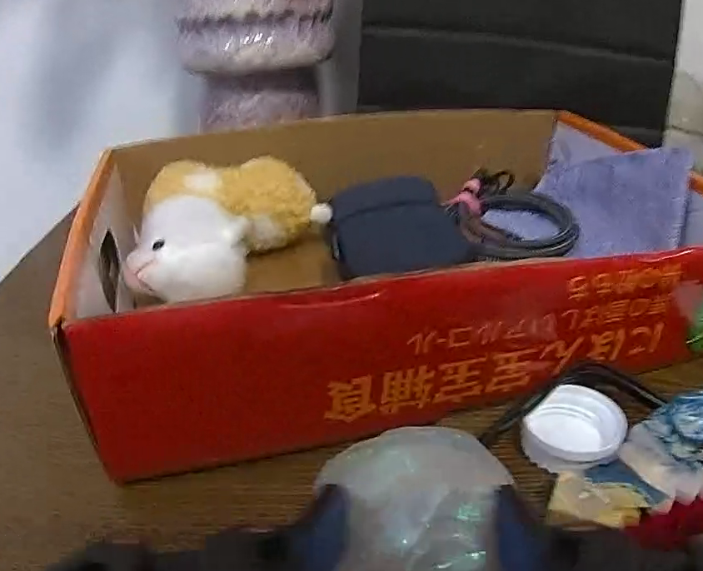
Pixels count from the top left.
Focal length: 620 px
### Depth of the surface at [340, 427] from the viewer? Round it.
It's roughly 23 centimeters from the lens.

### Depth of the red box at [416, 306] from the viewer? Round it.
It's roughly 21 centimeters from the lens.

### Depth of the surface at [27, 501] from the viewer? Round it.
It's roughly 21 centimeters from the lens.

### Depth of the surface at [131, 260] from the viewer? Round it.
It's roughly 29 centimeters from the lens.

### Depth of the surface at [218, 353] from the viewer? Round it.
It's roughly 20 centimeters from the lens.

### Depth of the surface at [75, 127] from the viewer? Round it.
It's roughly 61 centimeters from the lens.

